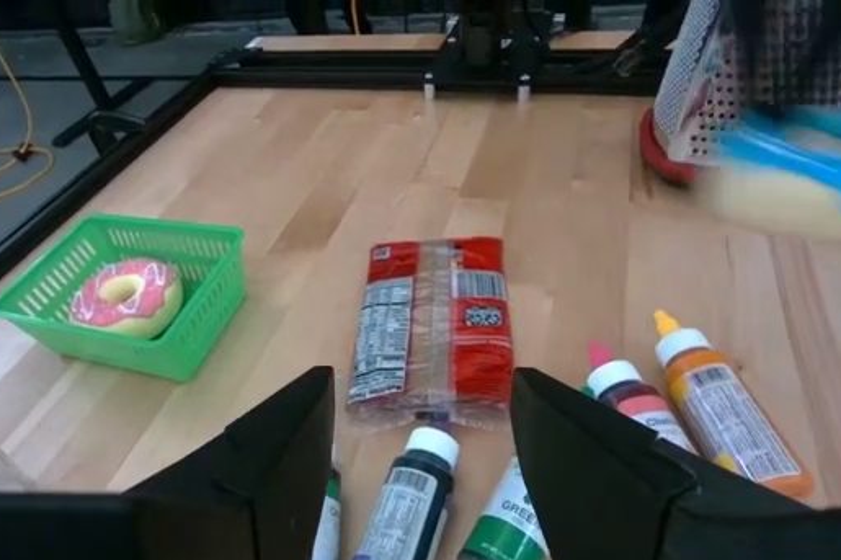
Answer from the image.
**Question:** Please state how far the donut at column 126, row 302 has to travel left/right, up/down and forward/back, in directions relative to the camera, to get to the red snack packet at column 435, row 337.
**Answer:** 221 mm right, 22 mm down, 41 mm back

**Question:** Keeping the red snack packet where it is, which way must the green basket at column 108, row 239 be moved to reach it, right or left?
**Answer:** Right

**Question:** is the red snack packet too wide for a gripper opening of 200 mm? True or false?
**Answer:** False

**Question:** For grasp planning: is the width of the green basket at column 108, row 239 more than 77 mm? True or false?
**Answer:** True

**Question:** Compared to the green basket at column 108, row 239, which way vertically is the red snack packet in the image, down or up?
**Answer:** Down

